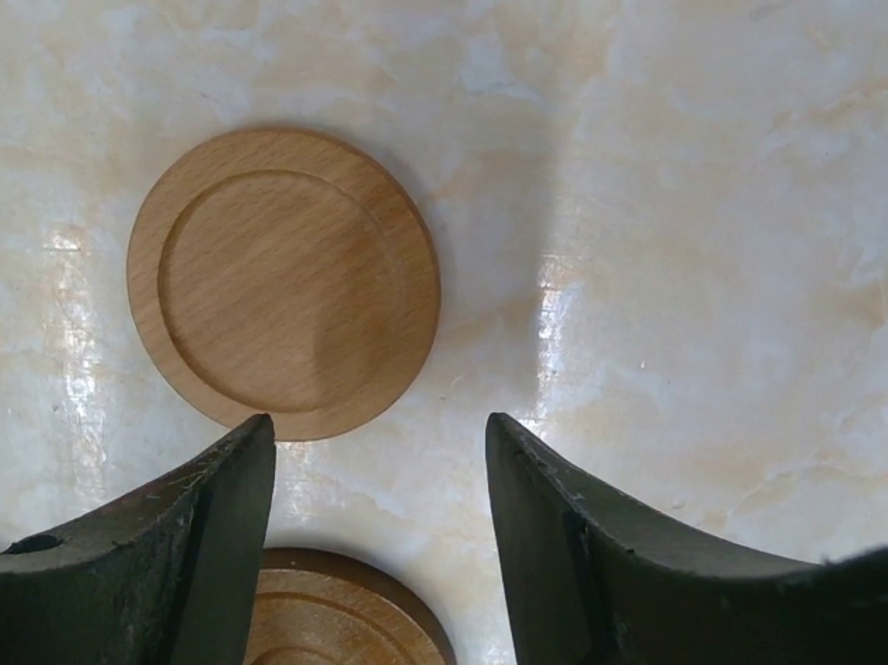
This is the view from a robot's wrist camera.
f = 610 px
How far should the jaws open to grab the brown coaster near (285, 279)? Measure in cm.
about 8.9 cm

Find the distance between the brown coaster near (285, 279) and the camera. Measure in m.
about 0.171 m

